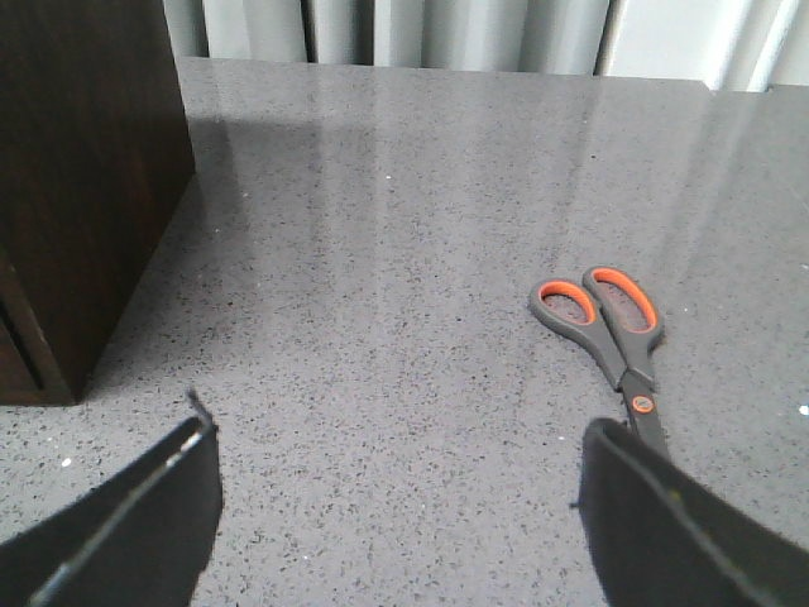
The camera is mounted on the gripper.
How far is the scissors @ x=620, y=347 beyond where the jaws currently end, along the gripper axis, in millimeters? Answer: The fingertips would draw level with the scissors @ x=620, y=347 after a forward move of 235 millimeters.
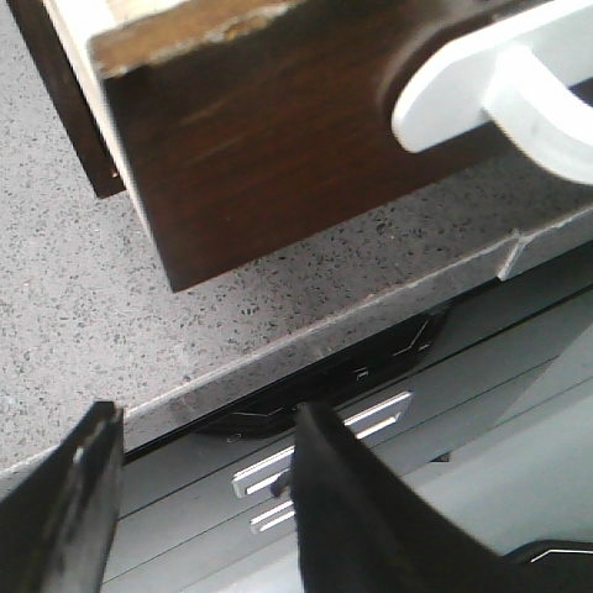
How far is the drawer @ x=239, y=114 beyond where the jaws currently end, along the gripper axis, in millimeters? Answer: The fingertips would draw level with the drawer @ x=239, y=114 after a forward move of 13 millimeters.
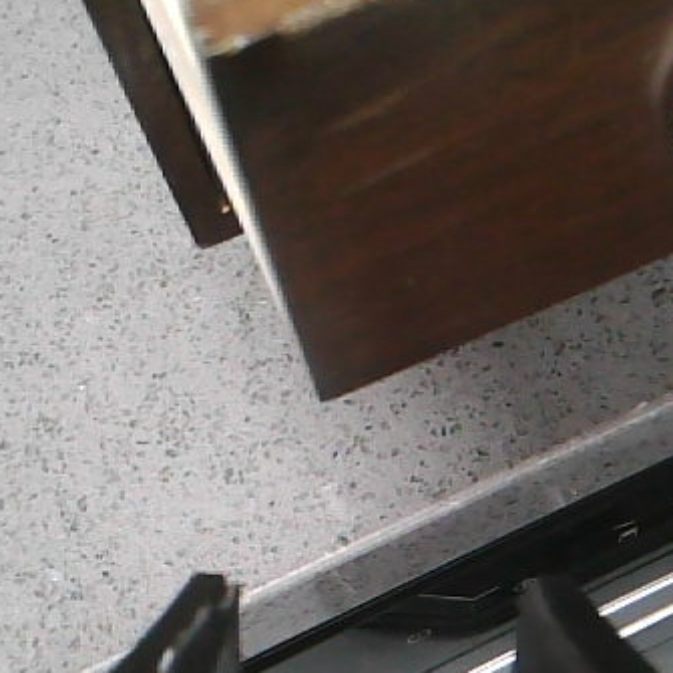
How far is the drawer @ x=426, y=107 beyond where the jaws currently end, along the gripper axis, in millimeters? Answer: The fingertips would draw level with the drawer @ x=426, y=107 after a forward move of 12 millimeters.
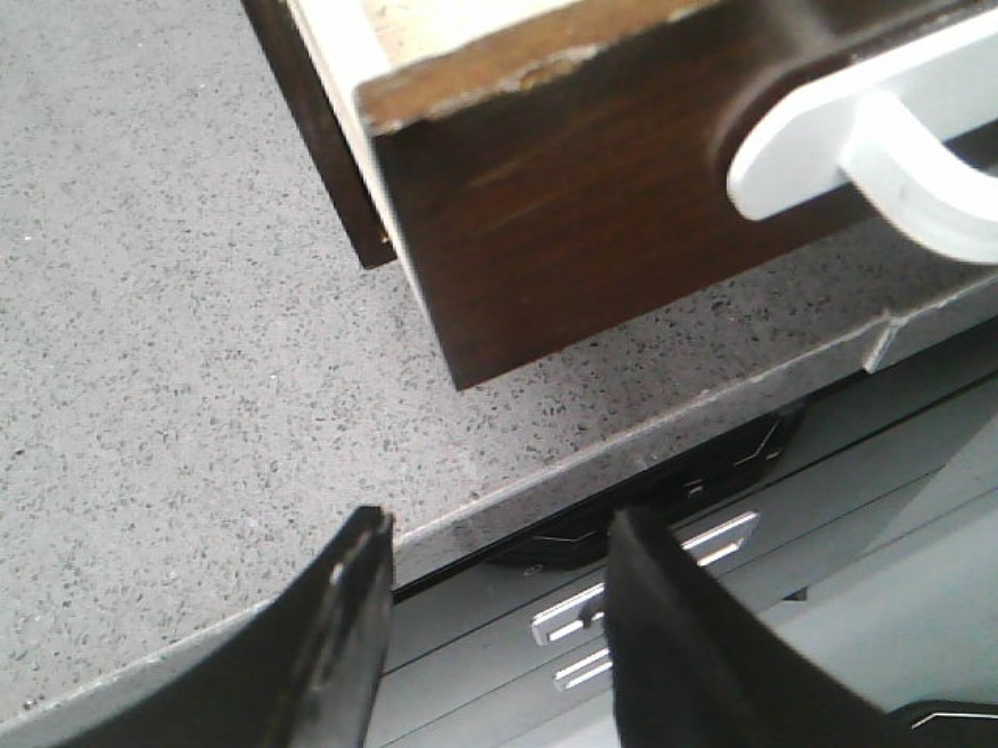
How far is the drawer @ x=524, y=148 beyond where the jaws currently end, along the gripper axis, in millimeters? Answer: The fingertips would draw level with the drawer @ x=524, y=148 after a forward move of 11 millimeters.
